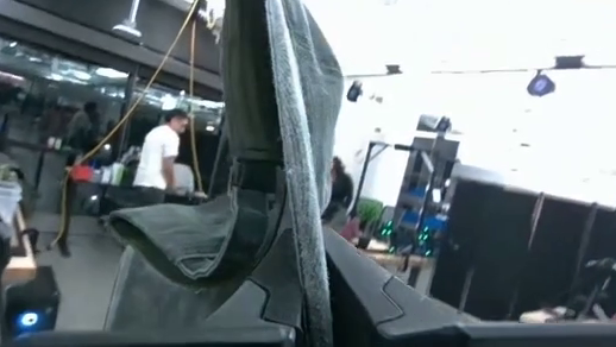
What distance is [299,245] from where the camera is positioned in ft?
0.281

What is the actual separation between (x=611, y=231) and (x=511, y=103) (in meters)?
1.544

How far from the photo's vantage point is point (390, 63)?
3619mm

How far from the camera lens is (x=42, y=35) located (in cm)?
419.7

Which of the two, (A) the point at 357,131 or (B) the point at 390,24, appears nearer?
(B) the point at 390,24

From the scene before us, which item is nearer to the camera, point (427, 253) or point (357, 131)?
point (427, 253)

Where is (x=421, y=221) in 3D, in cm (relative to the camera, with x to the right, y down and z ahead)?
(118.6, 50.9, 415.4)

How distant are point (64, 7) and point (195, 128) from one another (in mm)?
2084

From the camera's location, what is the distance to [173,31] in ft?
16.673

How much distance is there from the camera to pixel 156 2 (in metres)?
4.918

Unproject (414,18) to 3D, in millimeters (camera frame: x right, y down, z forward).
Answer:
(812, -1191, 3060)

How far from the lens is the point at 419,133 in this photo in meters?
4.747

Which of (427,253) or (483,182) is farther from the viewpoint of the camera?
(483,182)

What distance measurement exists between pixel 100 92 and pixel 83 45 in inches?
22.11

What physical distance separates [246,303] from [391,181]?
4.512m

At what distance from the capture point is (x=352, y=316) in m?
0.070

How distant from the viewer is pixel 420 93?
4791 mm
